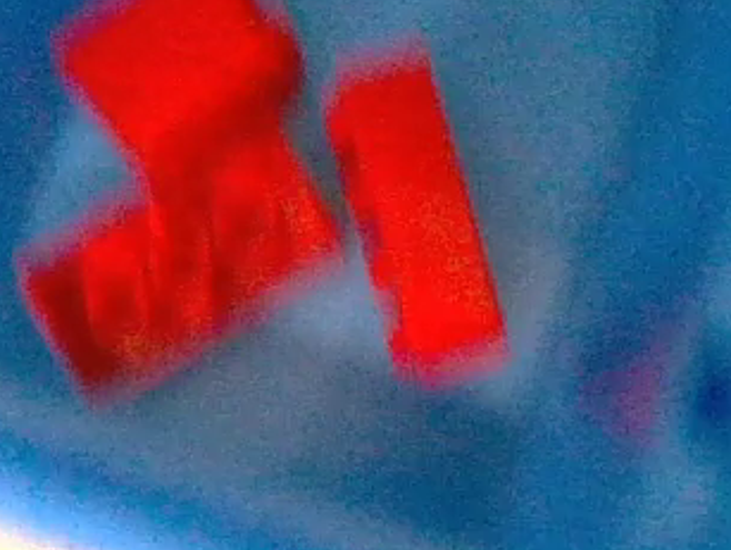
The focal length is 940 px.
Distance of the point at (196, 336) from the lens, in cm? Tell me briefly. I'd estimate 20.2 cm.
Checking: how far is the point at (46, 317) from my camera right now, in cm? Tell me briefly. About 19.9 cm.
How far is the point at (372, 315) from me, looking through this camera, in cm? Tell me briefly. 21.9 cm or so.
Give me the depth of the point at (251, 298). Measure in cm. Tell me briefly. It's about 20.3 cm away.
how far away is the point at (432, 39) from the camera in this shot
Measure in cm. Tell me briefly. It's roughly 22.3 cm from the lens.
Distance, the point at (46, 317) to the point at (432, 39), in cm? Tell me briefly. I get 10.8 cm.
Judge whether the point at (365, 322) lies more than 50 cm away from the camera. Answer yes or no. No.
